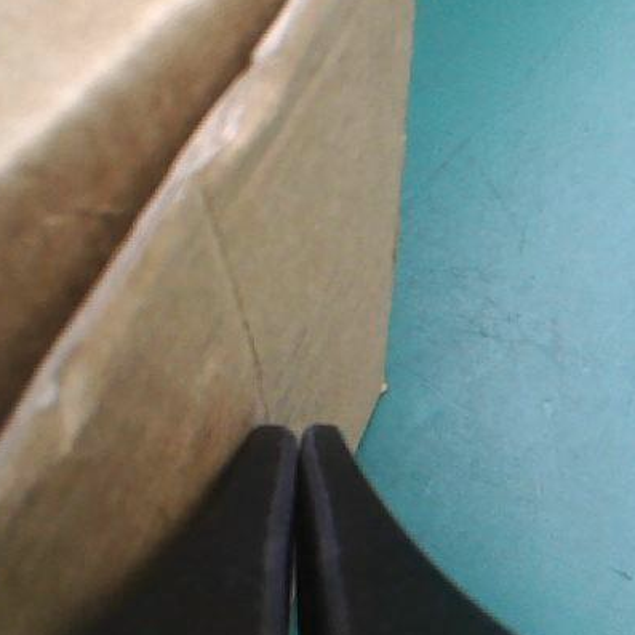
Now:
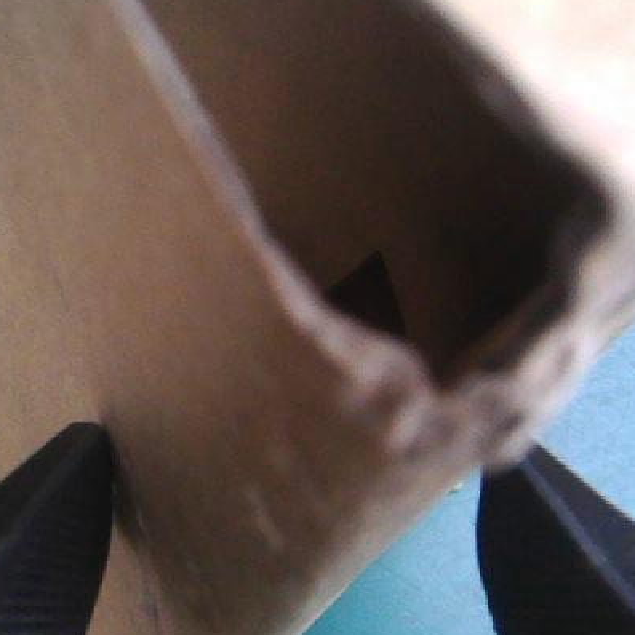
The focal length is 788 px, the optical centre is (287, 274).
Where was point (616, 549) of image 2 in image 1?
on the gripper
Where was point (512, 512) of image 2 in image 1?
on the gripper
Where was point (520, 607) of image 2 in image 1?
on the gripper
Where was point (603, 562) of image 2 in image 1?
on the gripper
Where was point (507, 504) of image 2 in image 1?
on the gripper
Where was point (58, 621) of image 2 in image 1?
on the gripper
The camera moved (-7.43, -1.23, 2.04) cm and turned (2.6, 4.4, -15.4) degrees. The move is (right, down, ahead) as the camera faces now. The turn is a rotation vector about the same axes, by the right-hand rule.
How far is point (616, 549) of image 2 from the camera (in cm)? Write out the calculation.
In image 1: it moves with the camera, so can't triangulate
Estimated depth ~ 8.6 cm
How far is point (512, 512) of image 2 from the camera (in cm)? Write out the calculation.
In image 1: it moves with the camera, so can't triangulate
Estimated depth ~ 10.5 cm
